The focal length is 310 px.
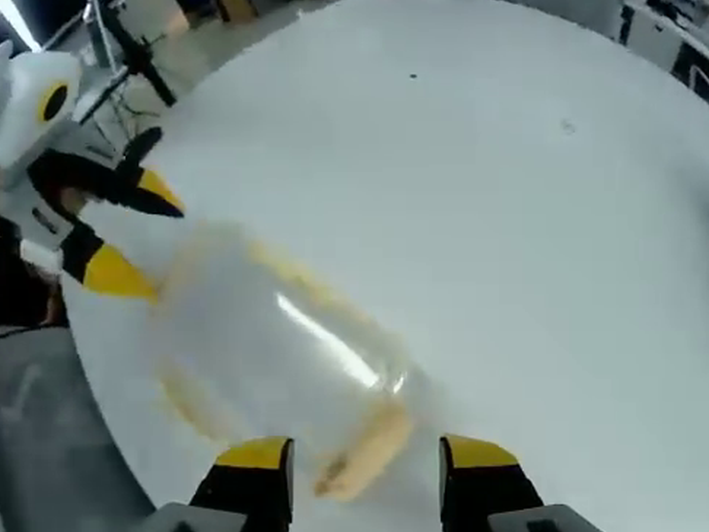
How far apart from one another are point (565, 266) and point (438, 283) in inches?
4.40

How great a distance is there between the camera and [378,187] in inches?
11.11

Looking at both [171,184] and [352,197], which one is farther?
[171,184]

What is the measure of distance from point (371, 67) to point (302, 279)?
0.355 metres

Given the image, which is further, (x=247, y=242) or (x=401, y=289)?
(x=247, y=242)

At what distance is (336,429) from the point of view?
0.645 feet

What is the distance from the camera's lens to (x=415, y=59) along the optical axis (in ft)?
1.300

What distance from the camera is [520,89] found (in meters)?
0.323

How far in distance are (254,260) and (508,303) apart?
221 mm

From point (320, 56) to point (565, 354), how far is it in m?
0.571

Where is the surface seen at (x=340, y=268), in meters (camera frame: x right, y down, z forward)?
(-0.011, 0.002, 0.252)

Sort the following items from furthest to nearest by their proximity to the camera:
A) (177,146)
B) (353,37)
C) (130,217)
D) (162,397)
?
(353,37) → (177,146) → (130,217) → (162,397)

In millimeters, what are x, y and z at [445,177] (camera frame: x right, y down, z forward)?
(85, -85, 273)

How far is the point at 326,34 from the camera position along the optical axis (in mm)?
525

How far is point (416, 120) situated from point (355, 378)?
0.280m

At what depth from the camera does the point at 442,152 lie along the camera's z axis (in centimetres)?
28.8

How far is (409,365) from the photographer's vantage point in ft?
0.679

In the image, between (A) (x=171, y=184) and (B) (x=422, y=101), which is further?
(A) (x=171, y=184)

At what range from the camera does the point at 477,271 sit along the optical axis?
22.6 cm

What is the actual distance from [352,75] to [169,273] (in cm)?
36.8

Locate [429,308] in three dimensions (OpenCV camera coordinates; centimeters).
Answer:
(5.6, 3.1, 22.2)

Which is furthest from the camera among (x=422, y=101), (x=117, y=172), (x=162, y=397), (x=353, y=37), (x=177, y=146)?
(x=353, y=37)

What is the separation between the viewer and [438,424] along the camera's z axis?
0.603 feet
